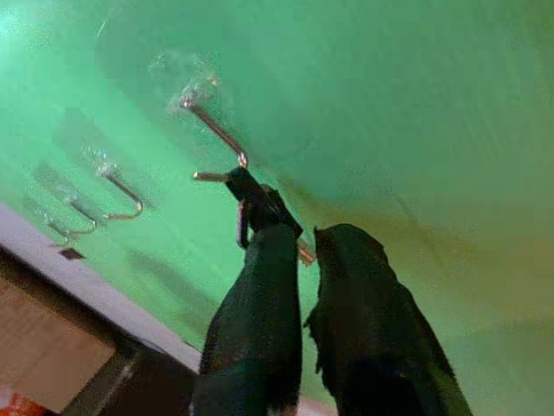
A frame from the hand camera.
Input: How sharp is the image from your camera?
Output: Somewhat blurry and grainy
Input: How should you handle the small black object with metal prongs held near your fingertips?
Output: Grip it firmly by its black body and keep its prongs from snagging on anything nearby.
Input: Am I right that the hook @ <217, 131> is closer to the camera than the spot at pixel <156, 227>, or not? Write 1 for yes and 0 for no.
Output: 1
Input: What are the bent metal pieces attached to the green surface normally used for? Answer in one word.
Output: Hanging
